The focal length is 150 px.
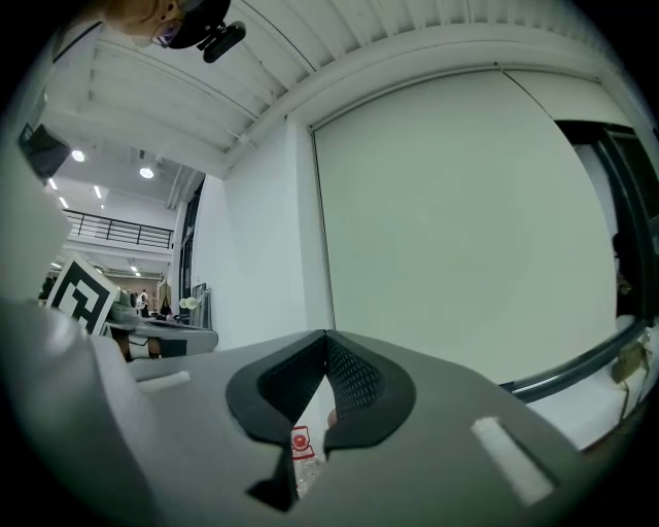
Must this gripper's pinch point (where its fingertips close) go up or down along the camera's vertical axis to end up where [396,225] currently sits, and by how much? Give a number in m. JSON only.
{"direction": "up", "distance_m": 0.199}

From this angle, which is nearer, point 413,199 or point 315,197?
point 413,199

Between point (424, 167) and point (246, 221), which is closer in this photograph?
point (424, 167)

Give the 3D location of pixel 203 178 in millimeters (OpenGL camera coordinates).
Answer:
(-3666, 2327, -3480)

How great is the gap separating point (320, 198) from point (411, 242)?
581mm

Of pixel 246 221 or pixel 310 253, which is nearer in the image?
pixel 310 253

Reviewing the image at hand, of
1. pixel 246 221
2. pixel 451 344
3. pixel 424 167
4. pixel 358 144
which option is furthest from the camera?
pixel 246 221

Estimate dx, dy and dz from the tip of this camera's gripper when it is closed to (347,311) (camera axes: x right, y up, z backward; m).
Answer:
(0.099, -0.212, -0.639)

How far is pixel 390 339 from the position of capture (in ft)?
2.02

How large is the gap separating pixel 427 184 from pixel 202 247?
7.306 feet

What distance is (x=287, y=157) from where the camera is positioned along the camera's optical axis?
0.84 m

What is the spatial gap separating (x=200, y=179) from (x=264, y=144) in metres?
4.29

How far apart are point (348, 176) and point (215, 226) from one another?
4.582 feet

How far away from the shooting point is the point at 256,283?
2.832 feet

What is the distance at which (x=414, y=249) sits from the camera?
24.04 inches

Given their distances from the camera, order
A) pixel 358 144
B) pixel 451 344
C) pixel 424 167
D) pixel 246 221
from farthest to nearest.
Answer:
pixel 246 221, pixel 358 144, pixel 424 167, pixel 451 344

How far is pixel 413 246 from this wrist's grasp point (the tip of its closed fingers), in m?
0.64

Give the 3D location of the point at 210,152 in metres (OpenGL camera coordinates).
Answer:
(-1.274, 1.135, -1.226)

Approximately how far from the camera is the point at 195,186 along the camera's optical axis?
3.71 metres

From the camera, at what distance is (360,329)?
0.70m

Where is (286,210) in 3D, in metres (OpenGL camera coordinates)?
(-0.221, 0.250, -0.775)

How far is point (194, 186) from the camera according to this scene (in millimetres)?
3696

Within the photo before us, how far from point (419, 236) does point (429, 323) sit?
14.50 inches

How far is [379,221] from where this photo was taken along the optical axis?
2.315ft

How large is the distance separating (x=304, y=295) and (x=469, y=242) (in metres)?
0.72

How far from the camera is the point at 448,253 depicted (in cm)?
53.3

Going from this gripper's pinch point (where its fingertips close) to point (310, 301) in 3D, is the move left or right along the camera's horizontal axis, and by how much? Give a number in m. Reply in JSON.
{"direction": "left", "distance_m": 0.078}
